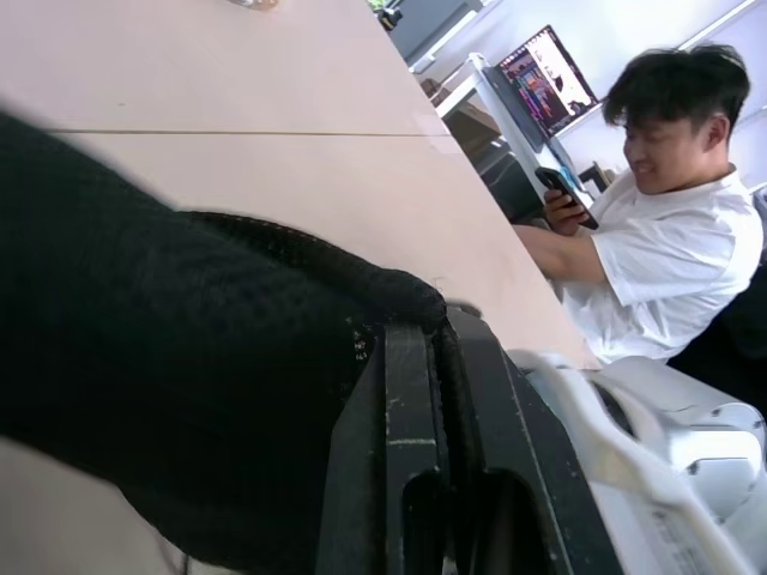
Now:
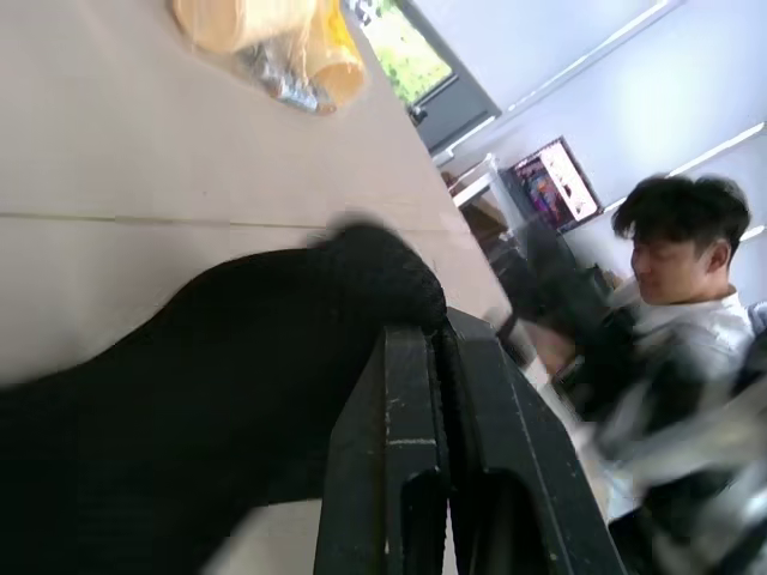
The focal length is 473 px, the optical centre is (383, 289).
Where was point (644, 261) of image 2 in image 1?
[638, 148]
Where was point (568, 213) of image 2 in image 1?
[561, 109]
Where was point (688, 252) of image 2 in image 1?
[684, 130]
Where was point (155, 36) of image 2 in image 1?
out of view
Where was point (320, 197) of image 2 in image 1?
[268, 102]
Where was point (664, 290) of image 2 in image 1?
[660, 176]
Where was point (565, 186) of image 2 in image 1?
[556, 79]
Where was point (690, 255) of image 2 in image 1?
[686, 134]
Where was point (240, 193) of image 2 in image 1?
[167, 101]
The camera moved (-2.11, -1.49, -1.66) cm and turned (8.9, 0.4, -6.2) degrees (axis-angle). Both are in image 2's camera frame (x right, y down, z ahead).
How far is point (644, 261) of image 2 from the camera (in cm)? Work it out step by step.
In image 1: (638, 148)
Lens distortion: small
Corrected for the turn = (638, 148) rotated by (-8.9, -0.4, 6.2) degrees = (636, 252)
Parallax in y = 252 - 261 = -9 px, too small to triangulate
Depth by eye: about 91.1 cm
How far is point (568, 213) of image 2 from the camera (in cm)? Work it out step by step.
In image 1: (561, 109)
Lens distortion: small
Corrected for the turn = (561, 109) rotated by (-8.9, -0.4, 6.2) degrees = (564, 208)
Parallax in y = 208 - 213 = -5 px, too small to triangulate
Depth by eye: about 140.5 cm
